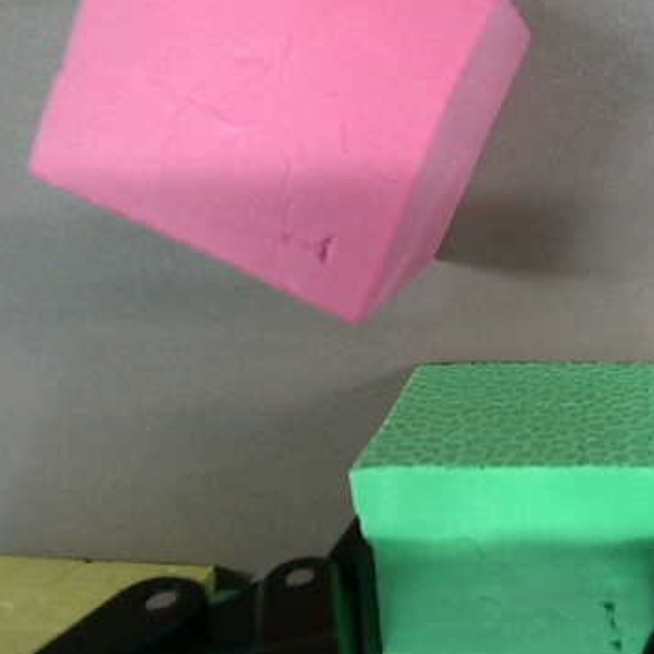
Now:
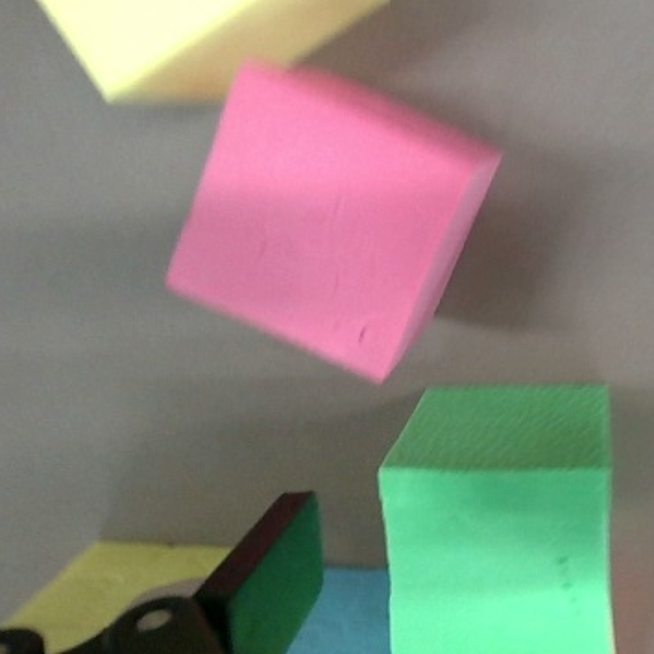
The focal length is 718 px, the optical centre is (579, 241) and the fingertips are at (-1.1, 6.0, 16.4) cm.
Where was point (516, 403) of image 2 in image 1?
[542, 381]
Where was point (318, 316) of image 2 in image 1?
[259, 221]
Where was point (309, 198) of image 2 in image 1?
[244, 37]
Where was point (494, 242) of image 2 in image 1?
[519, 158]
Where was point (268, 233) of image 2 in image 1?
[184, 88]
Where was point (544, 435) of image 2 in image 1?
[585, 420]
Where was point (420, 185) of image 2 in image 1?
[411, 25]
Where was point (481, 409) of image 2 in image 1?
[494, 389]
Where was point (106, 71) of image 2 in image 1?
out of view
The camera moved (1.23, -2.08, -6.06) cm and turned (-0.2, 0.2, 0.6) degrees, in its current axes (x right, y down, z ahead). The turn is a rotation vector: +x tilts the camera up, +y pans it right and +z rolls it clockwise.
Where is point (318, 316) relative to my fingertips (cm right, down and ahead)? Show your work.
In image 1: (259, 221)
Lens distortion: small
With the camera's turn undone = (259, 221) rotated by (0.2, -0.2, -0.6) degrees = (256, 222)
Shift in y = 222 − 316 = -94 px
Pixels from centre = 222 − 241 = -19 px
Depth = (focal length × move down − pixels from centre × move ahead) / shift = (718 × (-2.08) − (-19) × (-6.06)) / (-94) = (-1493.44 − 115.14) / (-94) = -1608.58 / (-94) = 17.1 cm
Right of the camera = (x − centre x) × depth / focal length = (318 − 579) × 17.1 / 718 = -6.2 cm
Down from the camera = (y − centre y) × depth / focal length = (316 − 241) × 17.1 / 718 = 1.8 cm
From the fingertips = (right, down, depth) − fingertips = (-6.2, 1.8, 17.1) − (-1.1, 6.0, 16.4) = (-5.1, -4.2, 0.7) cm
Between the fingers? no
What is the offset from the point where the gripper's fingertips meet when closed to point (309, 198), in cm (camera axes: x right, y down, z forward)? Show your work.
In image 1: (244, 37)
Lens distortion: small
With the camera's turn undone = (244, 37) rotated by (0.2, -0.2, -0.6) degrees = (238, 37)
Shift in y = 37 − 198 = -161 px
Pixels from centre = 37 − 241 = -204 px
Depth = (focal length × move down − pixels from centre × move ahead) / shift = (718 × (-2.08) − (-204) × (-6.06)) / (-161) = (-1493.44 − 1236.24) / (-161) = -2729.68 / (-161) = 17.0 cm
Right of the camera = (x − centre x) × depth / focal length = (309 − 579) × 17.0 / 718 = -6.4 cm
Down from the camera = (y − centre y) × depth / focal length = (198 − 241) × 17.0 / 718 = -1.0 cm
From the fingertips = (right, down, depth) − fingertips = (-6.4, -1.0, 17.0) − (-1.1, 6.0, 16.4) = (-5.3, -7.0, 0.6) cm
Between the fingers? no
